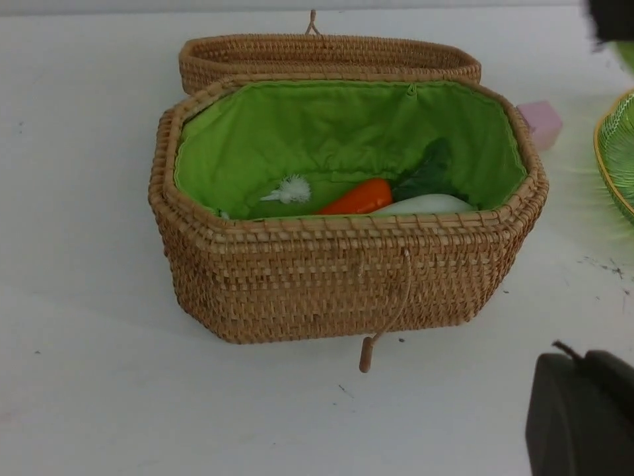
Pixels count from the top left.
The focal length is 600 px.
Where along the depth axis is the orange carrot at (358,198), counting from the camera?
A. 0.49 m B. 1.04 m C. 0.71 m
A. 0.49 m
Estimate how far from the lens the spot at (266,361) is.
A. 0.25 m B. 0.44 m
B. 0.44 m
How far back from the lens is the basket at (345,277)?
A. 0.78 m B. 1.64 m C. 0.37 m
C. 0.37 m
